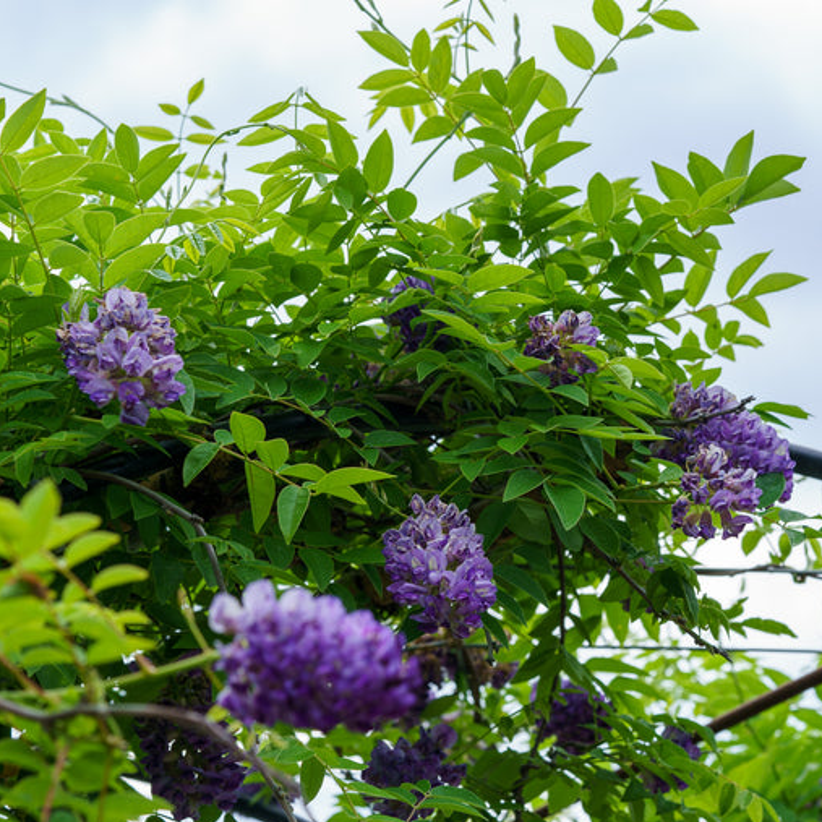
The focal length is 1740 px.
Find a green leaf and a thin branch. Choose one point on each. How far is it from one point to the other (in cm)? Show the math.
Green leaf: pixel (260, 493), depth ≈ 112.8 cm
Thin branch: pixel (167, 509), depth ≈ 111.1 cm
Difference in the image plane ≈ 5.9 cm
Depth difference = 112.8 - 111.1 = 1.7 cm
Total distance = √(difference in the image plane² + depth difference²) = √(5.9² + 1.7²) = 6.1 cm
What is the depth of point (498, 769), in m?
1.463
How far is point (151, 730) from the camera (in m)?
1.269
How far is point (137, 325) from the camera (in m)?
1.069
